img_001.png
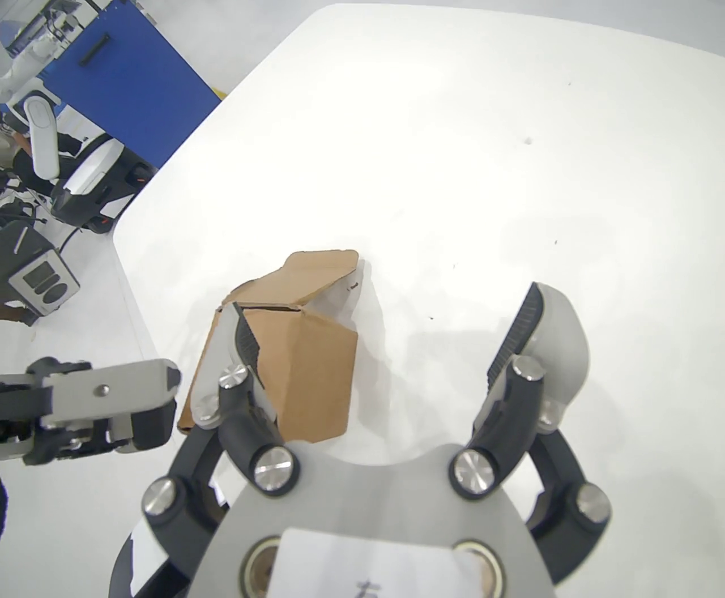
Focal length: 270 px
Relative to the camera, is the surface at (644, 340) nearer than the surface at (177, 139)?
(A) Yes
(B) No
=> A
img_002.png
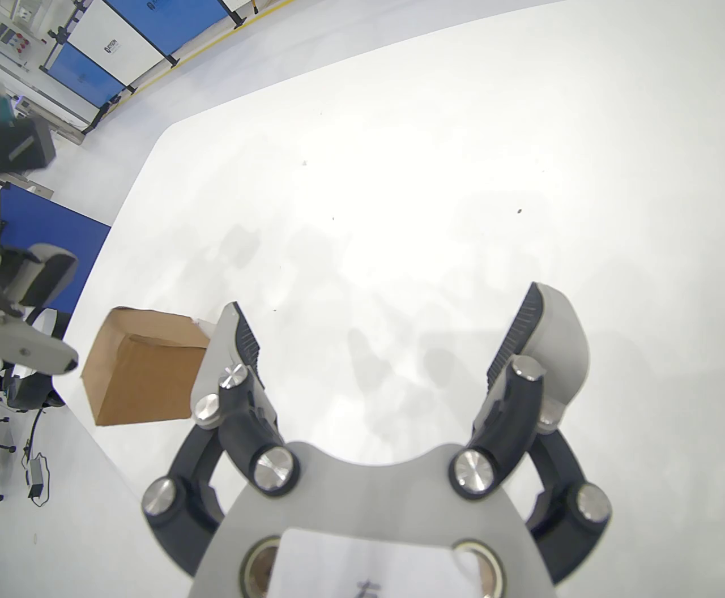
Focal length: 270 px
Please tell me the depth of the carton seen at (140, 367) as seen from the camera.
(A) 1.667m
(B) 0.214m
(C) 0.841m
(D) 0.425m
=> B
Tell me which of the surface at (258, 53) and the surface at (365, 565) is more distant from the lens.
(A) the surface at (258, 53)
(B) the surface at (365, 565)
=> A
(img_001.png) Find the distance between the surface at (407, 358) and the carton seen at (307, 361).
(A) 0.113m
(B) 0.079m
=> B
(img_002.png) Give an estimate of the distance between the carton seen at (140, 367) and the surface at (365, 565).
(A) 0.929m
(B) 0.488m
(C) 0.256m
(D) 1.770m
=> C
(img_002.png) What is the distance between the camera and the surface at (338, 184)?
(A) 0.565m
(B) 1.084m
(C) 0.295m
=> C
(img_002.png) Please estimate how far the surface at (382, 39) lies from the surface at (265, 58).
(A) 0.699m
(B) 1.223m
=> B
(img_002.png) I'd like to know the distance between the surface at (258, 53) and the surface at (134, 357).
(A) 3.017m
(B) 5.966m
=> A
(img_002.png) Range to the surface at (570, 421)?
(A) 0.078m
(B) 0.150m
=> B
